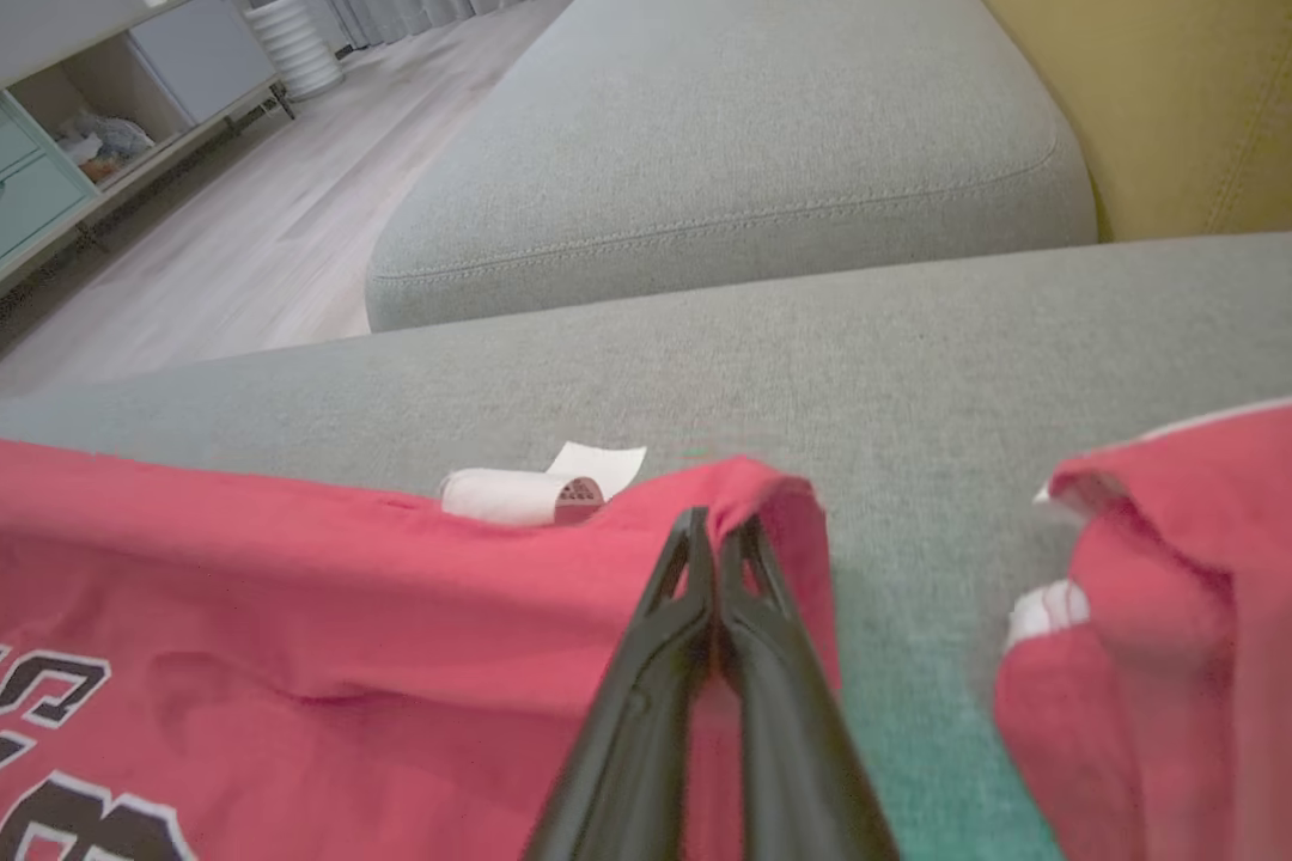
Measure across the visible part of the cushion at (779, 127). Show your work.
Actual size ≈ 48.8 cm
Endpoints: (428, 171), (1047, 94)
Apparent size = √((1047 - 428)² + (171 - 94)²) = 624 px
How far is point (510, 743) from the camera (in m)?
0.137
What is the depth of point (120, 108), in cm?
193.3
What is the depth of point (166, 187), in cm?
219.9
